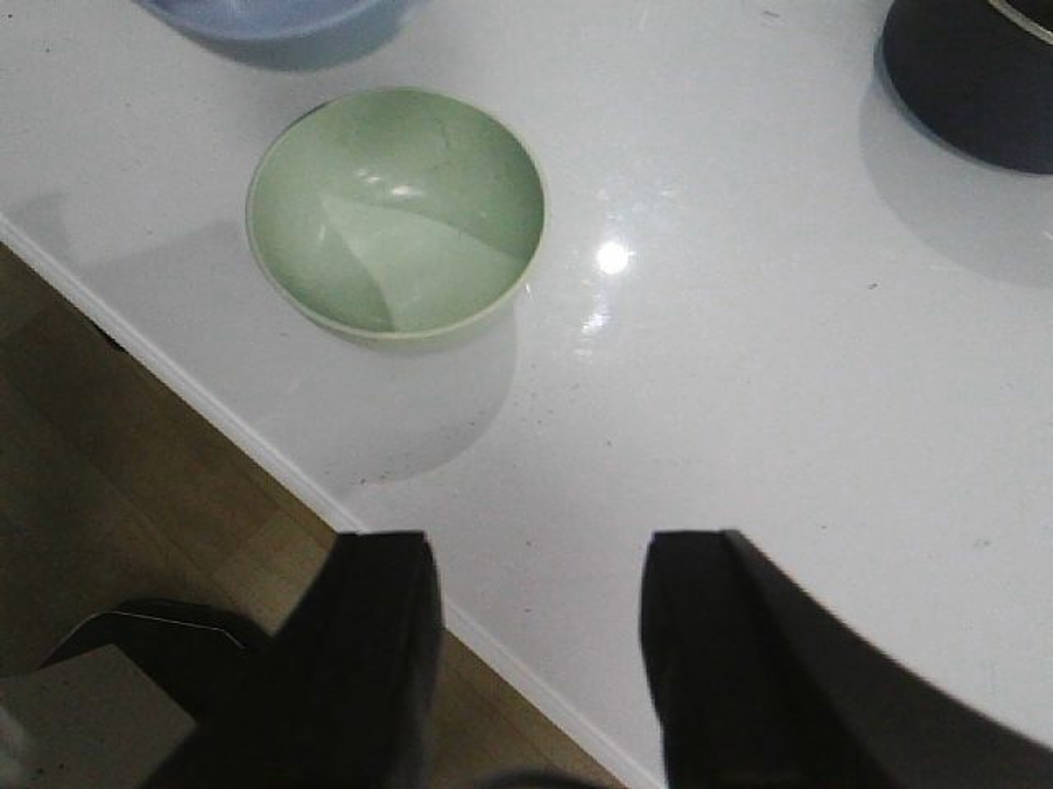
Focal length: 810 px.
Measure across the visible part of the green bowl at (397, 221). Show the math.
Real size ≈ 12.7 cm
Edge pixels: (247, 214), (543, 214)
Size in the image = 543 − 247 = 296 px
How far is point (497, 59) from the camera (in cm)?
47.3
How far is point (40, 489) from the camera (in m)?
1.119
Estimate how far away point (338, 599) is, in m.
0.096
